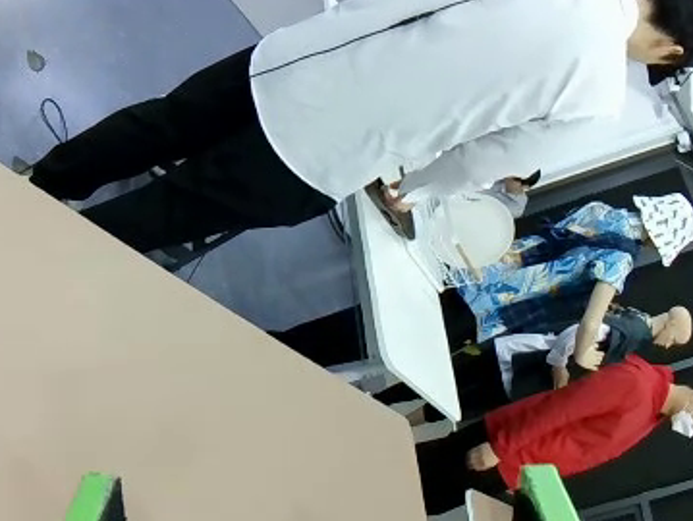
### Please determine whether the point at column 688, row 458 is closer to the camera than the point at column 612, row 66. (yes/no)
no

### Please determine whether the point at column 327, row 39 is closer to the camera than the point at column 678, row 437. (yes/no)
yes

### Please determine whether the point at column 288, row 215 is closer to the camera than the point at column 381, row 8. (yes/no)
no

